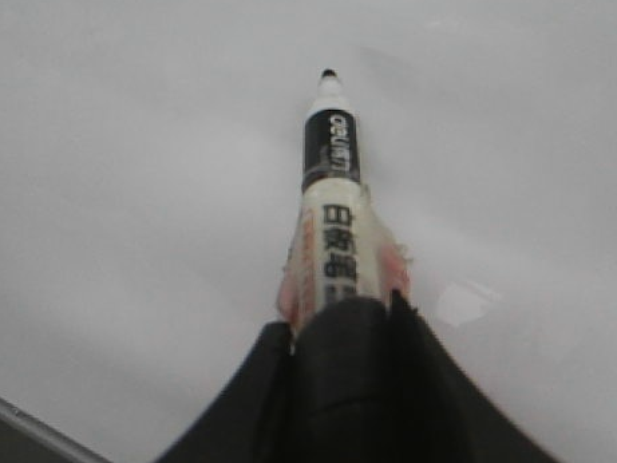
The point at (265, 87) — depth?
Around 24.1 centimetres.
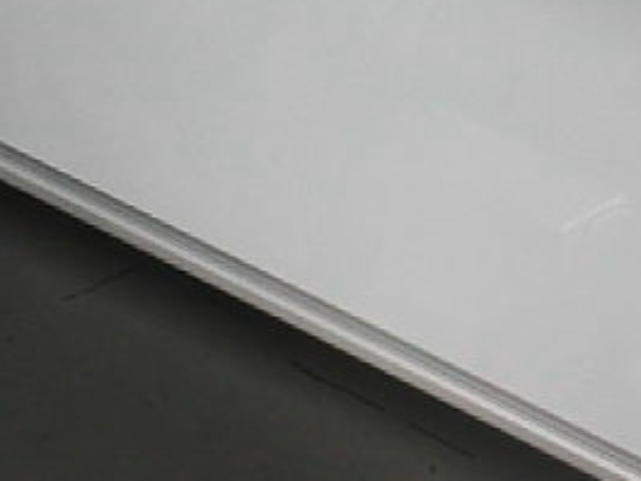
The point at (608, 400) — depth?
Around 44.5 centimetres.
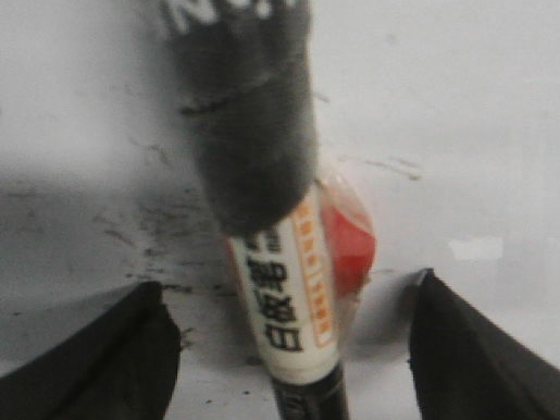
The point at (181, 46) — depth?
Around 6.5 centimetres.
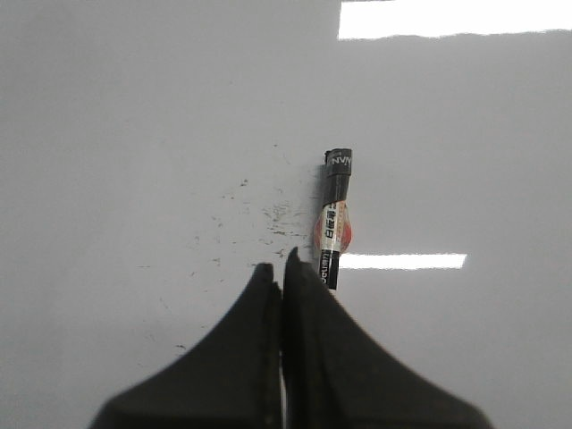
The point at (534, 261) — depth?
Around 34.9 centimetres.
